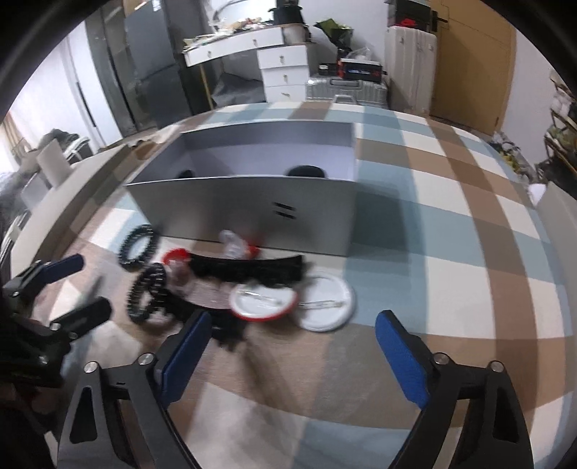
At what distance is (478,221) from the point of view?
0.169 meters

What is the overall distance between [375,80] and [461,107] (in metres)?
1.097

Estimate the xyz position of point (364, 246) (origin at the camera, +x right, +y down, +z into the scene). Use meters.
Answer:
(0.052, -0.003, 0.163)

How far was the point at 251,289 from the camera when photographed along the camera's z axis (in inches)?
5.42

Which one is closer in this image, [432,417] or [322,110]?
[432,417]

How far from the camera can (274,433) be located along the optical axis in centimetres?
9.2

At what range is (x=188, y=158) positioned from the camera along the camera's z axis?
213 millimetres

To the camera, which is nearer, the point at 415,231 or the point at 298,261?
the point at 298,261

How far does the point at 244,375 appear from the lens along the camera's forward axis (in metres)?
0.115

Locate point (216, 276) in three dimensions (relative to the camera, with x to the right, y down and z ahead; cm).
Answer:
(-5.7, 1.9, 15.3)

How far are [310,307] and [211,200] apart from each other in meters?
0.096

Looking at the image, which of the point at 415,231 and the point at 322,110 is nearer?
the point at 415,231

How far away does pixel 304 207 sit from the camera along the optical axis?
0.429 ft

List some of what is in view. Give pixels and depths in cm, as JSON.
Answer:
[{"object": "box", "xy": [245, 209], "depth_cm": 14.3}, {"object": "badges", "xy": [326, 305], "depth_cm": 13.7}]

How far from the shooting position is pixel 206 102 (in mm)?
1552

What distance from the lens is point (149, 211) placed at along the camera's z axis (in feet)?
0.540

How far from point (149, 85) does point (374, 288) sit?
229.5 centimetres

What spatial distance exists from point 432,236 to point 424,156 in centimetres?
14.7
